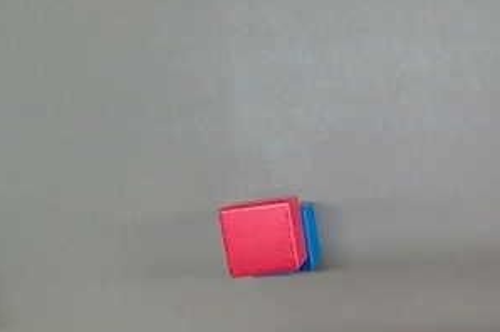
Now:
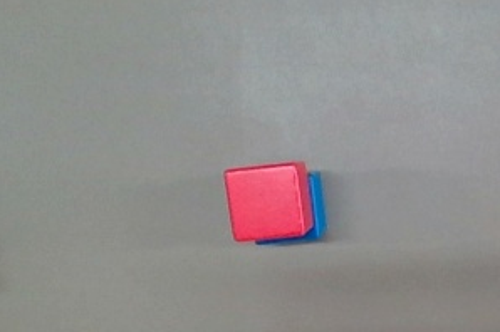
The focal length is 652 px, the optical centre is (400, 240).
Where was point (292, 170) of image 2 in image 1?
[285, 206]
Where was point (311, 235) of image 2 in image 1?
[305, 267]
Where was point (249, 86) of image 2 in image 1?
[241, 121]
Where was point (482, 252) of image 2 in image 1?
[473, 276]
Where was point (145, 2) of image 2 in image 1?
[138, 42]
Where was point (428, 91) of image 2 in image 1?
[417, 121]
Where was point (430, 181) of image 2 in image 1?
[421, 209]
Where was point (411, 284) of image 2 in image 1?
[405, 309]
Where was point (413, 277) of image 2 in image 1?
[407, 302]
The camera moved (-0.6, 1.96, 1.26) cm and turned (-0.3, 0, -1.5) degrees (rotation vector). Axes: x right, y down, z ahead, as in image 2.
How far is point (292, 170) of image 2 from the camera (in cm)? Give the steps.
In image 1: (285, 206)
Lens distortion: small
Corrected for the turn = (285, 206) rotated by (0.3, 0, 1.5) degrees = (286, 200)
Disparity in y = 200 - 170 = 30 px
Pixels from centre = 200 - 240 = -40 px
Depth = (focal length * move down - pixels from centre * move ahead) / disparity = (652 * 1.96 - (-40) * 1.26) / 30 = (1277.92 - (-50.4)) / 30 = 1328.32 / 30 = 44.3 cm
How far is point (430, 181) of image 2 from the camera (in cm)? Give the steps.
In image 1: (421, 209)
Lens distortion: small
Corrected for the turn = (421, 209) rotated by (0.3, 0, 1.5) degrees = (422, 206)
Disparity in y = 206 - 181 = 25 px
Pixels from centre = 206 - 240 = -34 px
Depth = (focal length * move down - pixels from centre * move ahead) / disparity = (652 * 1.96 - (-34) * 1.26) / 25 = (1277.92 - (-42.84)) / 25 = 1320.76 / 25 = 52.8 cm
